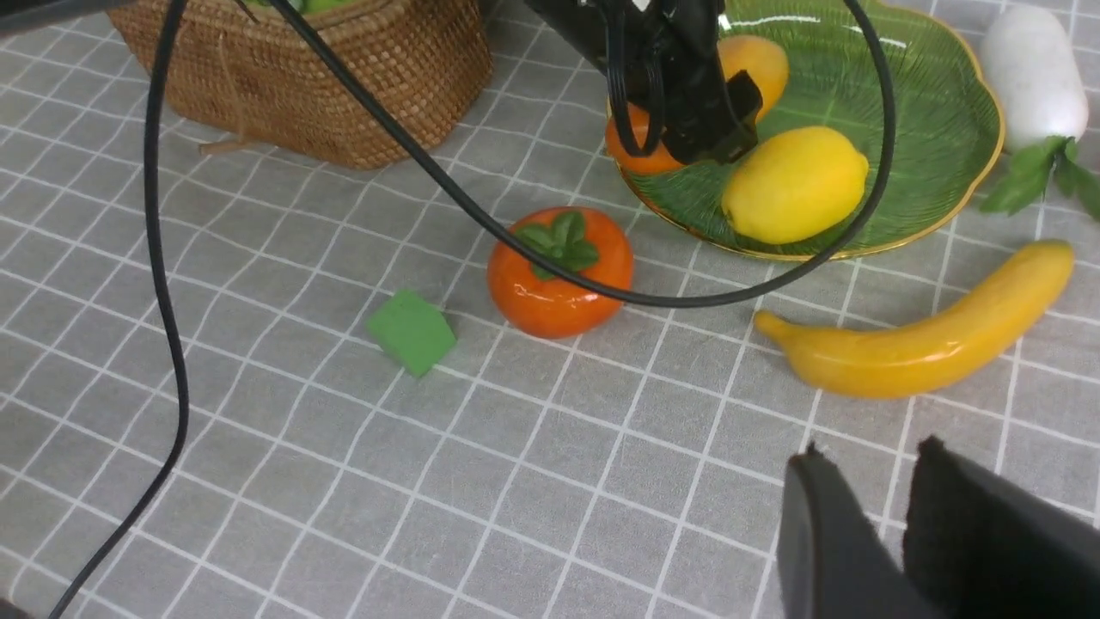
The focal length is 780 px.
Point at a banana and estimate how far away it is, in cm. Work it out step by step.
Location: (928, 335)
Endpoints: (790, 364), (1058, 298)
Span in the image = √((1058 - 790)² + (364 - 298)²) = 276 px
Actual span ≈ 15.3 cm
Distance = focal length · actual span / span in the image = 780 · 15.3 / 276 = 43.2 cm
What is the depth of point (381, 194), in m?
0.564
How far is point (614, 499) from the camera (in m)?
0.426
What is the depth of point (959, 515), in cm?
9.3
